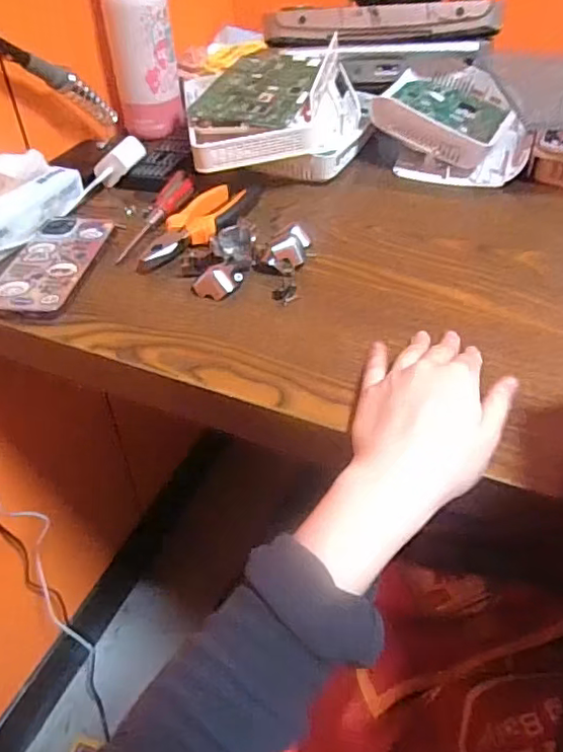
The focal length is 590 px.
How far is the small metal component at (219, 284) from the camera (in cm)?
46.7
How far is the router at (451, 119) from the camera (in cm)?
62.6
